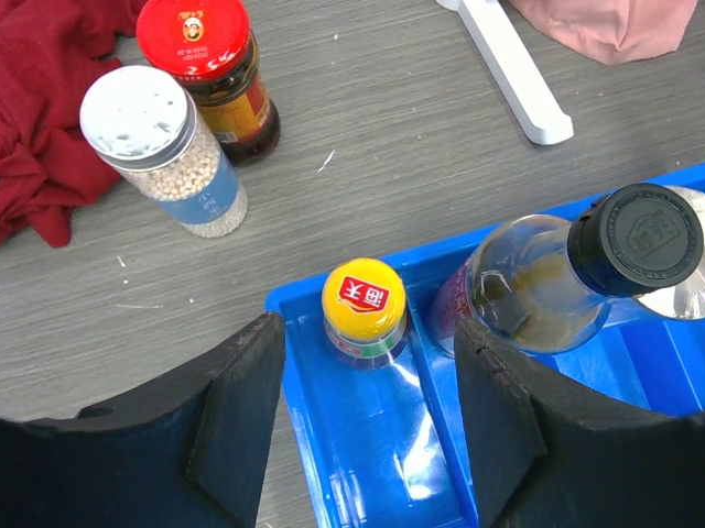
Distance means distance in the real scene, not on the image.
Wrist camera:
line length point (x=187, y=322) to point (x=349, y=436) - 15 cm
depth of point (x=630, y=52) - 42 cm
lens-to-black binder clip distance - not in this picture
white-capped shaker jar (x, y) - (x=145, y=116)
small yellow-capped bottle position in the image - (x=364, y=300)
